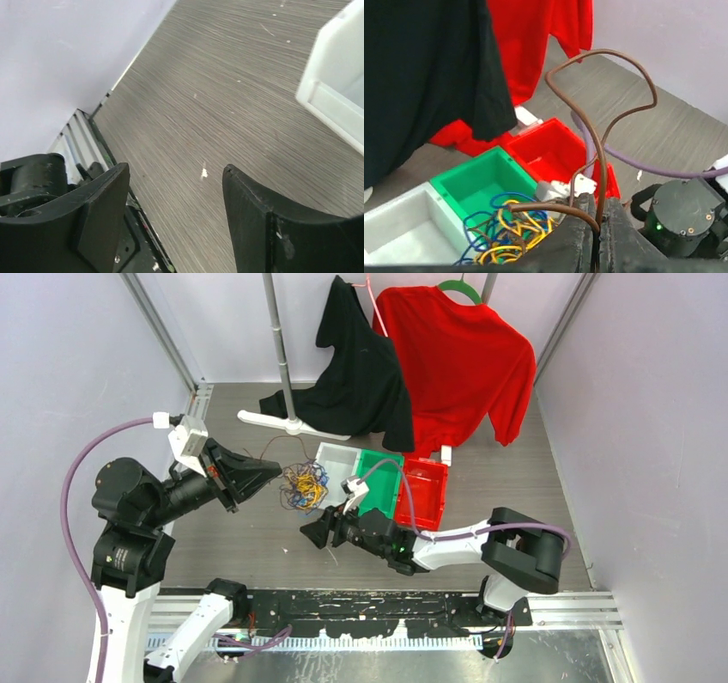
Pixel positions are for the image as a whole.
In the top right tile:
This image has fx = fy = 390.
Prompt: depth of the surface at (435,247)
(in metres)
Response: 0.585 m

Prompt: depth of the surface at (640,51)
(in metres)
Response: 0.944 m

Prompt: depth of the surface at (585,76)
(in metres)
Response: 0.919 m

